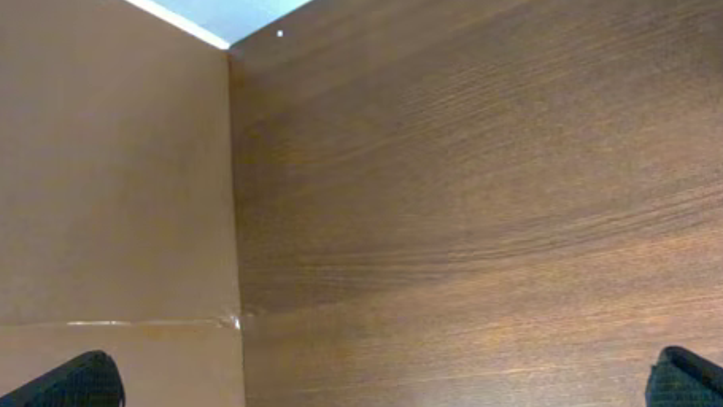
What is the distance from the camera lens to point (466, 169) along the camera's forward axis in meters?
0.556

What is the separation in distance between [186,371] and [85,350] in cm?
12.3

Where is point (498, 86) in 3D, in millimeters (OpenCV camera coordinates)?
(149, -127, 552)

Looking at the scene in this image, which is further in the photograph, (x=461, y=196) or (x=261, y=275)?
(x=261, y=275)

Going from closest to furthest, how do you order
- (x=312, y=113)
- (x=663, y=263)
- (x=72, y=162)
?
1. (x=663, y=263)
2. (x=72, y=162)
3. (x=312, y=113)

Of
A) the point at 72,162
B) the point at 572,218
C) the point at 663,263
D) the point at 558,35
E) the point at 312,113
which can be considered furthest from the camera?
the point at 312,113

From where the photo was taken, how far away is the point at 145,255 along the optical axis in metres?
0.626

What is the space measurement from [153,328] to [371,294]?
0.831ft

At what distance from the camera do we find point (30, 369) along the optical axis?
0.505 m

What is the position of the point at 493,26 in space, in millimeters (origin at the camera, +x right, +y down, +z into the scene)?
(149, -199, 567)

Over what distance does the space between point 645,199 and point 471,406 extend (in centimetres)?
25.9

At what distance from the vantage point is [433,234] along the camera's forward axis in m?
0.565

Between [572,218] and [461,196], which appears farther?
[461,196]

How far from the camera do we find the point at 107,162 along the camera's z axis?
61.7cm

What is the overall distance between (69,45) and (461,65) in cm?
45.5

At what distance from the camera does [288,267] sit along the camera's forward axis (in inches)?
26.66

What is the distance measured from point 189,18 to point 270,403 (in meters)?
0.545

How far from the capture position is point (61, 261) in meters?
0.549

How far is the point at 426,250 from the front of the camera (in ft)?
1.857

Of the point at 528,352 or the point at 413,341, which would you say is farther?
the point at 413,341

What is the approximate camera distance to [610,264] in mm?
455

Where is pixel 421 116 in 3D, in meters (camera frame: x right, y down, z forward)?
(0.072, -0.102, 0.601)

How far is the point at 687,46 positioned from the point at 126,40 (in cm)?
64.9
